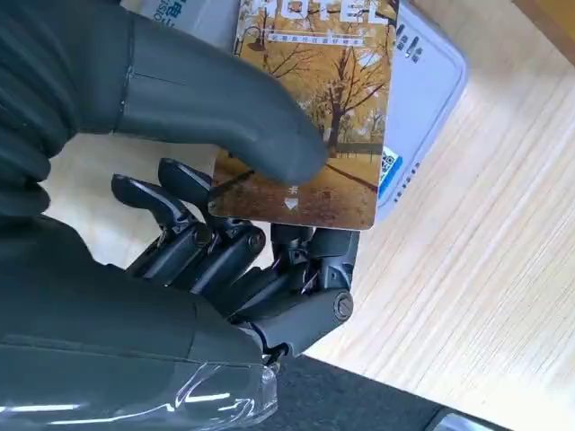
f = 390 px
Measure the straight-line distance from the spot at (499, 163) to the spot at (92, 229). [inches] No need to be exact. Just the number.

8

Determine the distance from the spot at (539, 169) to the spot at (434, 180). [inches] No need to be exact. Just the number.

3

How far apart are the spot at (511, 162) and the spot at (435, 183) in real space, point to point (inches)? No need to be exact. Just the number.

2

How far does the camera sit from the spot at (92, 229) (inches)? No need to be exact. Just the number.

7

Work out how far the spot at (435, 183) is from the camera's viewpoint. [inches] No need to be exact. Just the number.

8

